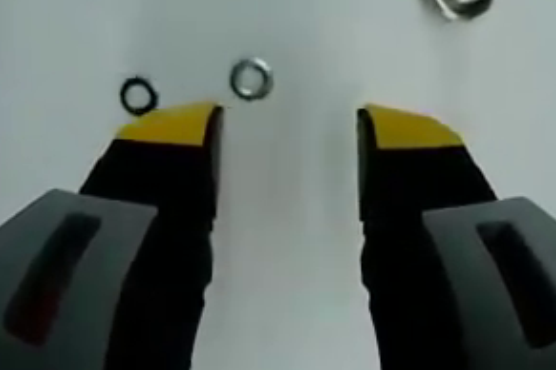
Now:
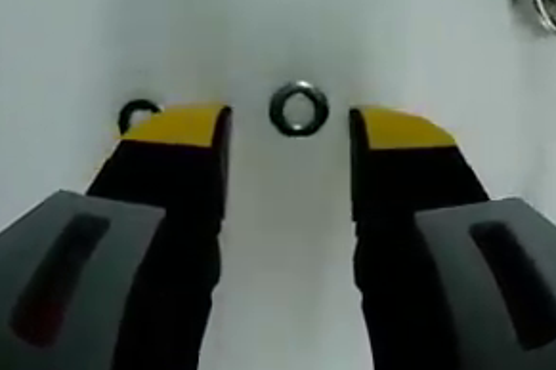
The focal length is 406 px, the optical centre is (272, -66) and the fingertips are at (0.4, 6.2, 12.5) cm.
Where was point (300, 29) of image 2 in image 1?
[252, 23]
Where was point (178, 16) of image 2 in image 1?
[162, 21]
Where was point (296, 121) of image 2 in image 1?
[247, 87]
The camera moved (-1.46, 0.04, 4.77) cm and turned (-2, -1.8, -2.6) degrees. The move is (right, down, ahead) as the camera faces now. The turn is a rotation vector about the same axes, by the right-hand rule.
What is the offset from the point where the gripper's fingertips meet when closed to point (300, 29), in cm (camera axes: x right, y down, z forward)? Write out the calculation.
Match in image 1: (252, 23)
Lens distortion: small
Corrected for the turn = (252, 23) rotated by (2, 1.8, 2.6) degrees = (261, 7)
Disparity in x = 261 - 300 = -39 px
Pixels from centre = 261 - 272 = -11 px
Depth = (focal length · move right - pixels from centre · move ahead) / disparity = (406 · (-1.46) - (-11) · 4.77) / (-39) = (-592.76 - (-52.47)) / (-39) = -540.29 / (-39) = 13.9 cm
Right of the camera = (x - centre x) · depth / focal length = (300 - 272) · 13.9 / 406 = 1.0 cm
Down from the camera = (y - centre y) · depth / focal length = (29 - (-66)) · 13.9 / 406 = 3.3 cm
From the fingertips = (right, down, depth) - fingertips = (1.0, 3.3, 13.9) - (0.4, 6.2, 12.5) = (0.6, -2.9, 1.4) cm
Would the fingertips close on that exact spot? no
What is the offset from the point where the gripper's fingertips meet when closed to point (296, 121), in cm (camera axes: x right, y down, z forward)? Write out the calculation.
Match in image 1: (247, 87)
Lens distortion: too large to triangulate
Depth ≈ 12.1 cm
Right of the camera ≈ 0.7 cm
Down from the camera ≈ 6.1 cm
From the fingertips = (right, down, depth) - fingertips = (0.7, 6.1, 12.1) - (0.4, 6.2, 12.5) = (0.3, -0.1, -0.4) cm
Would the fingertips close on that exact spot? yes
